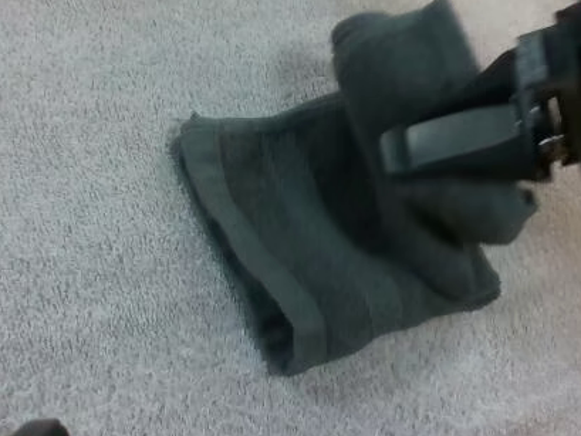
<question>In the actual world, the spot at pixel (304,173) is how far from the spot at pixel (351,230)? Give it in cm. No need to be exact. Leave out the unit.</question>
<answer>4</answer>
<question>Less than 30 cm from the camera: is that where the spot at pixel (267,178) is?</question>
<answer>no</answer>
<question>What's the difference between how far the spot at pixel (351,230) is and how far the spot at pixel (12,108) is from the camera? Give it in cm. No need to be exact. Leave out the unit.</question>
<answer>6</answer>
